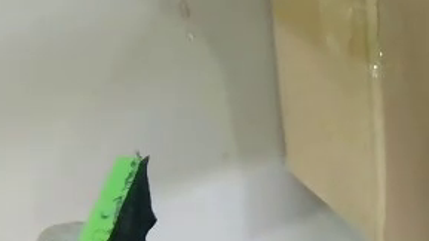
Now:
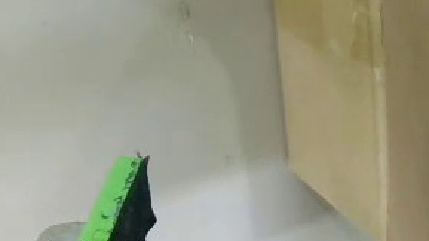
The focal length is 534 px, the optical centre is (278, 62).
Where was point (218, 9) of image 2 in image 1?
[217, 8]
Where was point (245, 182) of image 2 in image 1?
[243, 180]
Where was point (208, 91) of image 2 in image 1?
[206, 89]
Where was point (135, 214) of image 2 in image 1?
on the gripper
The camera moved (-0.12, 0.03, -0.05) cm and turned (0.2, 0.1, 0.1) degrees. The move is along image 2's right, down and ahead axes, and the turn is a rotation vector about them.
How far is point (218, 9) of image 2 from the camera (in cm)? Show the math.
In image 1: (217, 8)
Lens distortion: small
With the camera's turn undone = (217, 8) rotated by (-0.2, -0.1, -0.1) degrees = (216, 10)
Parallax in x = 216 - 218 = -2 px, too small to triangulate
Depth by eye ≈ 29.6 cm
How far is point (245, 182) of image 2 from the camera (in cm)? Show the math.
In image 1: (243, 180)
Lens distortion: small
With the camera's turn undone = (243, 180) rotated by (-0.2, -0.1, -0.1) degrees = (242, 182)
Parallax in x = 242 - 245 = -3 px, too small to triangulate
Depth by eye ≈ 32.4 cm
